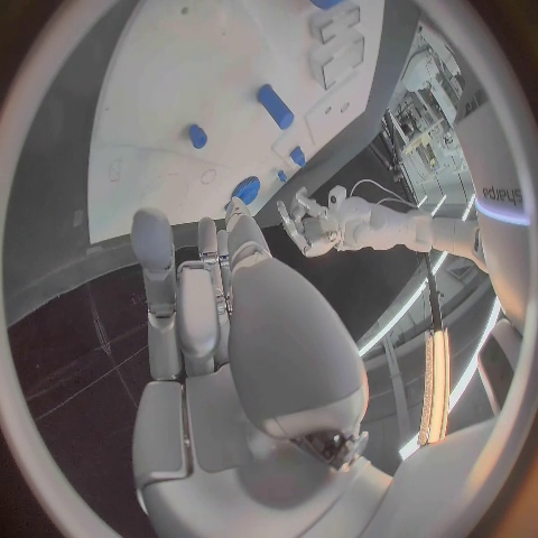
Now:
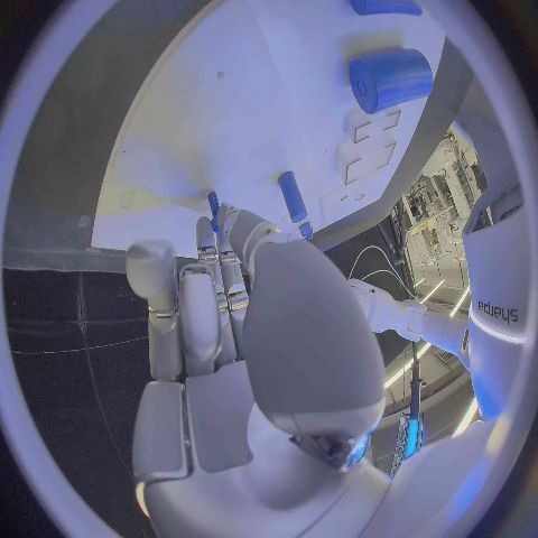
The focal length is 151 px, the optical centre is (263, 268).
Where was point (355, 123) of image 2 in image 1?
[318, 24]
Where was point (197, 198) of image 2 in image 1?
[184, 139]
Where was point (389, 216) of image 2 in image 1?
[380, 134]
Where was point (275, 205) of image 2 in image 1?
[261, 130]
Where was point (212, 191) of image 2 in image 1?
[196, 125]
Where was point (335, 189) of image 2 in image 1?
[317, 101]
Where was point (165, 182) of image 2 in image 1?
[149, 128]
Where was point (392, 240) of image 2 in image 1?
[387, 156]
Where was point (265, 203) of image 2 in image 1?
[250, 129]
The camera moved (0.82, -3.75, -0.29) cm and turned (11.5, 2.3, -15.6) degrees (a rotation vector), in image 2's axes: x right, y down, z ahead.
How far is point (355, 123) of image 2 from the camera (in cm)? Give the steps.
Same point in image 1: (318, 24)
Lens distortion: too large to triangulate
Depth by eye ≈ 9.7 cm
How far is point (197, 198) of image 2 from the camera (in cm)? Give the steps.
Same point in image 1: (184, 139)
Lens distortion: too large to triangulate
Depth by eye ≈ 12.7 cm
